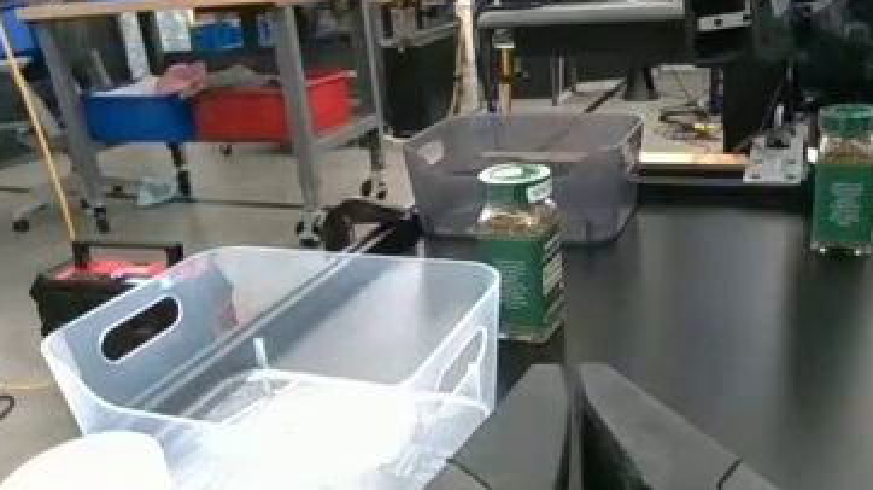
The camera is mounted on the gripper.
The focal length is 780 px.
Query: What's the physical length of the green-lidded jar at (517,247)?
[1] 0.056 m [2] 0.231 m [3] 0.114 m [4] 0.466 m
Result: [3] 0.114 m
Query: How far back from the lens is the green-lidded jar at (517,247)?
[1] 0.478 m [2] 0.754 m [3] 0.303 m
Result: [1] 0.478 m
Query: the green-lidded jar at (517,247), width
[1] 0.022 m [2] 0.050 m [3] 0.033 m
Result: [2] 0.050 m
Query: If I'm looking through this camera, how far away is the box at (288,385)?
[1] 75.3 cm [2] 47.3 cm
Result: [2] 47.3 cm
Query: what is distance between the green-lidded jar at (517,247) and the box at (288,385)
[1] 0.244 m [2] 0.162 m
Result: [2] 0.162 m
